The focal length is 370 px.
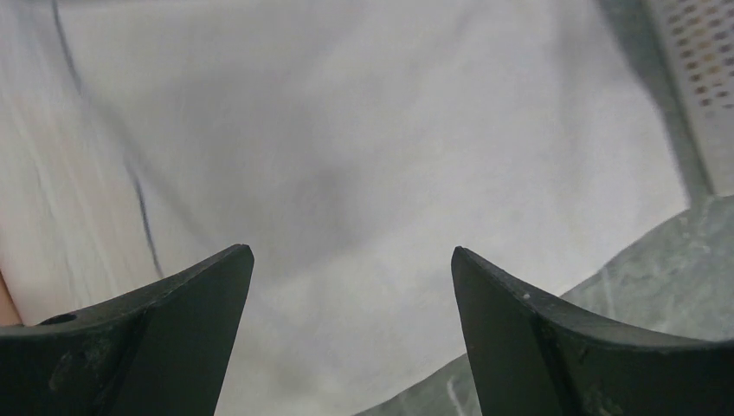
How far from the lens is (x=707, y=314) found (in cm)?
37.1

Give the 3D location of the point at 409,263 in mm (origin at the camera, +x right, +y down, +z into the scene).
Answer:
(32, 39, 276)

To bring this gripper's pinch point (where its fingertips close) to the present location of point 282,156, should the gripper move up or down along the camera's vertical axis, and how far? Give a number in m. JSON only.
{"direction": "up", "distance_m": 0.055}

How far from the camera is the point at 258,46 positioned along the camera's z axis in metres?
0.275

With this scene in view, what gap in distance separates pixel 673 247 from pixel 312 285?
371mm

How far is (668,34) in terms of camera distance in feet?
1.439

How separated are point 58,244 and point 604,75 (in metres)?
0.500

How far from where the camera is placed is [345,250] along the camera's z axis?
0.262 m

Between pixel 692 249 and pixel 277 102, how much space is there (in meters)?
0.437

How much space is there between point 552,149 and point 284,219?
25.8 centimetres

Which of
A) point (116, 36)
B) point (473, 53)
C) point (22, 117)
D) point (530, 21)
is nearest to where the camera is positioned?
point (22, 117)

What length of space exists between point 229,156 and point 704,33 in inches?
20.38

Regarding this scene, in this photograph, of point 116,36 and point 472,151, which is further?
point 472,151

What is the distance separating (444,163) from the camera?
0.306 m

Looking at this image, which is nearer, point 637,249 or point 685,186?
point 637,249

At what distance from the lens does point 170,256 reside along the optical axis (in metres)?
0.226

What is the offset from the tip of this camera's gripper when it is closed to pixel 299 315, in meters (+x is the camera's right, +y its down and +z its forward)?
(-0.037, 0.051, 0.093)

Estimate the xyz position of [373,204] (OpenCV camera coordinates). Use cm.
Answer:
(0.6, -0.5, 27.7)

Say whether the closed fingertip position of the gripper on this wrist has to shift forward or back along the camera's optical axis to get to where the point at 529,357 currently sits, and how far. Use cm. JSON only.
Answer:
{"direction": "back", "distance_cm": 6.9}

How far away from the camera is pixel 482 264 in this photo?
0.120m

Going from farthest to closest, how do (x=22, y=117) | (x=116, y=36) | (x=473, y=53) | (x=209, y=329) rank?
(x=473, y=53), (x=116, y=36), (x=22, y=117), (x=209, y=329)

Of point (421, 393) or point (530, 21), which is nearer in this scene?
point (421, 393)

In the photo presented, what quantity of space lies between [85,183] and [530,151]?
0.341 m

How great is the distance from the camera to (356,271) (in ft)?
0.857

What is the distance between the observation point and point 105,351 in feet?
0.219

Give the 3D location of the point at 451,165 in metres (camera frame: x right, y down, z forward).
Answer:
(0.070, -0.037, 0.308)

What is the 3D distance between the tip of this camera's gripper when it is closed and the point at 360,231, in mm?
120
